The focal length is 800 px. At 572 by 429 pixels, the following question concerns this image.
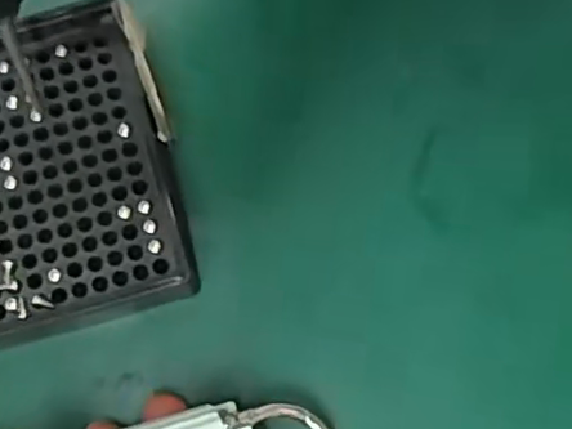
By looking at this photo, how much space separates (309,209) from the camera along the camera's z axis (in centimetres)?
24.5

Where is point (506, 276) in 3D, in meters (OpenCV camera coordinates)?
(0.065, 0.019, 0.246)

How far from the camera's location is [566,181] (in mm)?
248

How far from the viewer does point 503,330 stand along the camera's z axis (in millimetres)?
245

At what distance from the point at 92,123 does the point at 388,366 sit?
4.48 inches

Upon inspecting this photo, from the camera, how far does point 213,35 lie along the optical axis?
25.4 cm

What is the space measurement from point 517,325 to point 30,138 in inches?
6.06

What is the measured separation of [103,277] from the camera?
22.2cm

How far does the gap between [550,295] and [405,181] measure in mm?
54

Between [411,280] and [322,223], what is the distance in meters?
0.031

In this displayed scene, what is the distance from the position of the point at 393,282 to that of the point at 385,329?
14mm

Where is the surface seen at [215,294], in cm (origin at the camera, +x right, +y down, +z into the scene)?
(-2.1, 2.4, 23.7)

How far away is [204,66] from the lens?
251mm

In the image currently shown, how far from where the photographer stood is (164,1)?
0.251m

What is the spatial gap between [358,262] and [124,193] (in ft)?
0.240

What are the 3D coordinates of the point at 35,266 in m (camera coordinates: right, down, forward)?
(-0.071, 0.015, 0.222)

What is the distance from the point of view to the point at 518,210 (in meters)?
0.247

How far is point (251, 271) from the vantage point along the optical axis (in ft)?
0.787
